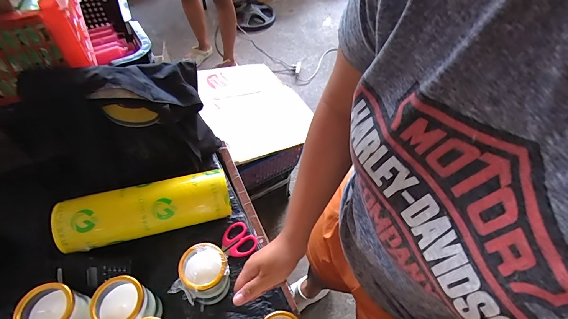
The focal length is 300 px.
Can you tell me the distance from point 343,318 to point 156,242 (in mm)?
955

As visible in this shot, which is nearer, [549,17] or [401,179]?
[549,17]

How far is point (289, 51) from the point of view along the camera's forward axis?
2.225 metres

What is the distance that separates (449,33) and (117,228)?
1.698 ft

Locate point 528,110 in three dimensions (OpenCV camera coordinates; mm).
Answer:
(140, -28, 174)

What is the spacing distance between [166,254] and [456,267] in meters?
0.448

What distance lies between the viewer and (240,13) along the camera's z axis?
2.403 meters

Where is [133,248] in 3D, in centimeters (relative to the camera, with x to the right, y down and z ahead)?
(-25.2, 14.9, 51.1)

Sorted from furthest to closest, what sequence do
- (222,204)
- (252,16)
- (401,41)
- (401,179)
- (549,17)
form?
(252,16), (222,204), (401,179), (401,41), (549,17)

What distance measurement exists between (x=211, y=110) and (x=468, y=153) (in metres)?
0.996

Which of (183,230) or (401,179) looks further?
(183,230)

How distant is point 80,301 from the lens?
1.384 feet

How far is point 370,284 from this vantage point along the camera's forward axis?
0.436 meters

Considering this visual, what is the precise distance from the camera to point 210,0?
7.159ft

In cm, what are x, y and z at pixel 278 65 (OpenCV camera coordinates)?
(-3.6, -64.5, 209.3)

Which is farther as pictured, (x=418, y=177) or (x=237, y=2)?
(x=237, y=2)

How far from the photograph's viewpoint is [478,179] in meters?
0.206

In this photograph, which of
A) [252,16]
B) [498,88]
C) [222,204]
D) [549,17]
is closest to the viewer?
[549,17]

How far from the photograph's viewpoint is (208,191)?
53.0 cm

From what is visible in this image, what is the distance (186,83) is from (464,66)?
1.645 ft

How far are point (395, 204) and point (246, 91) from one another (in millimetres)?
1020

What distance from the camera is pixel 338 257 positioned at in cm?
55.5

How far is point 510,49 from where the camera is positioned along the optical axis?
0.176 meters
